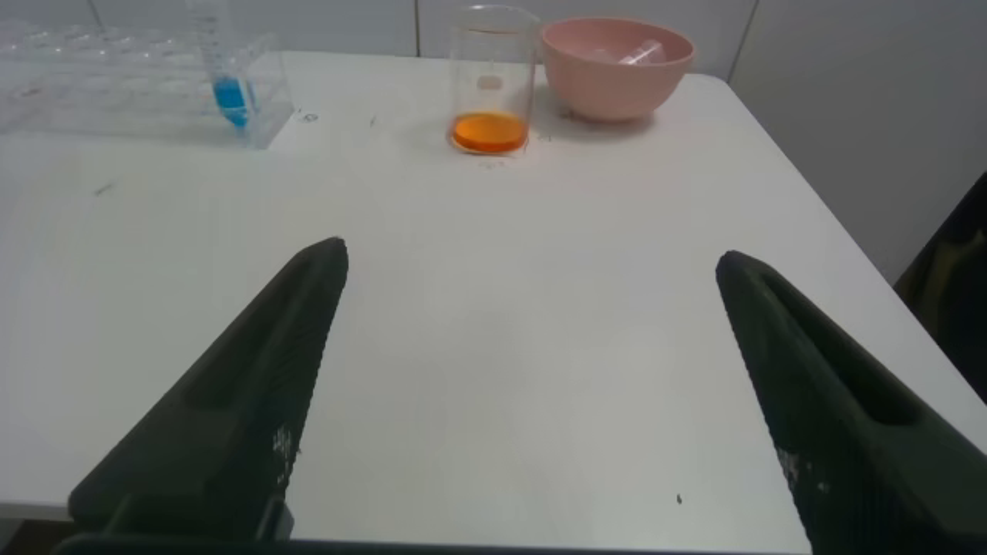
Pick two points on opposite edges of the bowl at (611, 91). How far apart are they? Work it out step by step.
Real span ≈ 12.7 cm
Edge pixels: (546, 70), (687, 70)
Span in pixels = 687 − 546 = 141 px
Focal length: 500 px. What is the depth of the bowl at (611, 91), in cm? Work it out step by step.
Distance from the camera = focal length × real span / span in pixels = 500 × 12.7 / 141 = 45.0 cm
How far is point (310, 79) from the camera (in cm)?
57.0
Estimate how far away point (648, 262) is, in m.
0.346
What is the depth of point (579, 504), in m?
0.218
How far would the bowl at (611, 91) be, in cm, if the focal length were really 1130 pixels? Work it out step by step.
Distance from the camera = focal length × real span / span in pixels = 1130 × 12.7 / 141 = 101.8 cm
